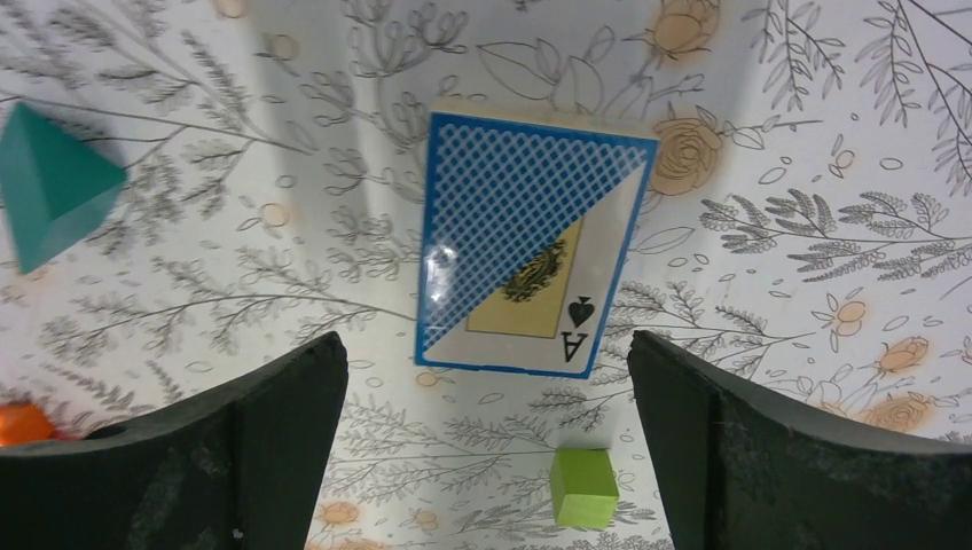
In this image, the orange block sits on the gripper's left.
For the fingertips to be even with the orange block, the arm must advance 5 mm.
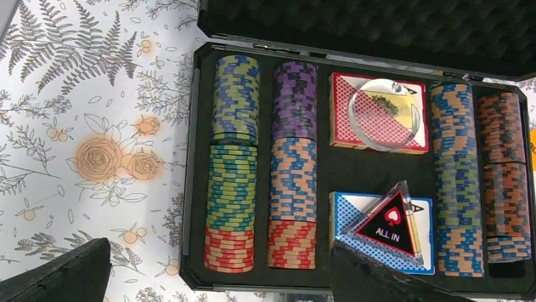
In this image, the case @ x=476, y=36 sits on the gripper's right.
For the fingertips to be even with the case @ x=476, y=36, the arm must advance 245 mm.
